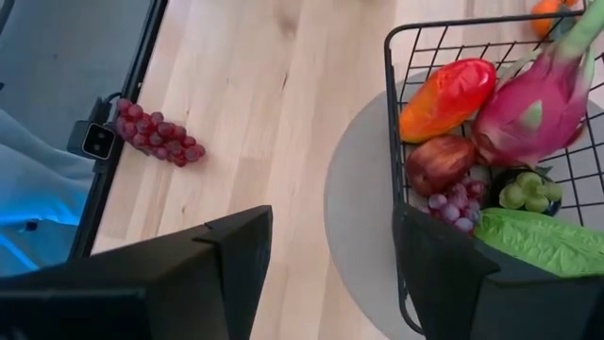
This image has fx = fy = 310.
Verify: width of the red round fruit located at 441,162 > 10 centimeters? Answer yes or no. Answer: no
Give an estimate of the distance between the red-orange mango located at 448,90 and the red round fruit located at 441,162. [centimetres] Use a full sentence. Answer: The distance of the red-orange mango from the red round fruit located at 441,162 is about 7.5 centimeters.
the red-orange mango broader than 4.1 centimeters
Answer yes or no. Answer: yes
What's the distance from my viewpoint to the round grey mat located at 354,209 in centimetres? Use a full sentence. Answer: In camera coordinates, the round grey mat has a depth of 38.6 centimeters.
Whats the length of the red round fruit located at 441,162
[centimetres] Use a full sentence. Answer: The true length of the red round fruit located at 441,162, not its pixel size, is 7.7 centimeters.
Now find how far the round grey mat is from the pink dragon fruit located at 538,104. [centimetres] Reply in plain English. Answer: Straight-line distance, the pink dragon fruit located at 538,104 to the round grey mat: 21.6 centimeters.
